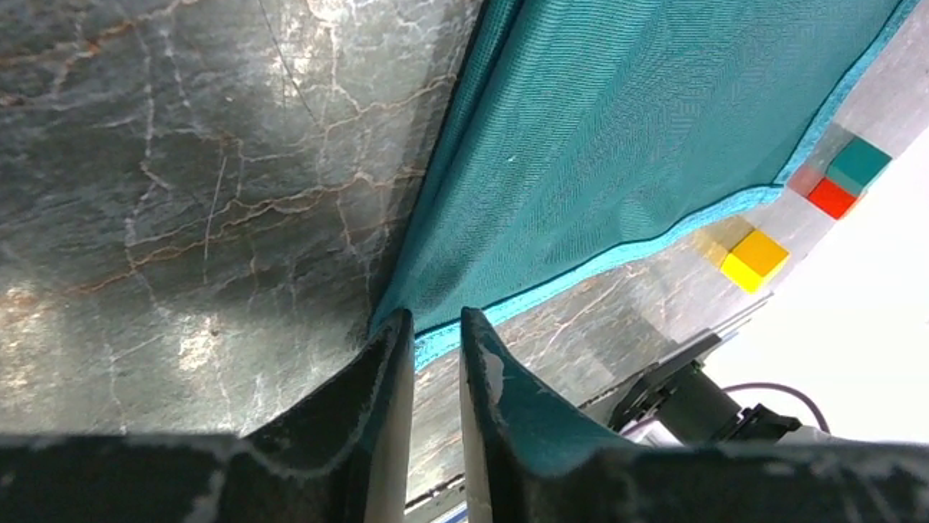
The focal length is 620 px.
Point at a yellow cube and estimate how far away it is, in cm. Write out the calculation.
Position in the image: (754, 262)
Endpoints: (736, 282), (771, 240)
Size in pixels = √((771 − 736)² + (282 − 240)²) = 55 px
Physical size ≈ 3.3 cm
Depth = focal length × physical size ÷ size in pixels = 620 × 3.3 ÷ 55 = 37.2 cm
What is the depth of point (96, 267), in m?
0.084
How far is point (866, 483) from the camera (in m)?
0.032
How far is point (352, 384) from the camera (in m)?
0.097
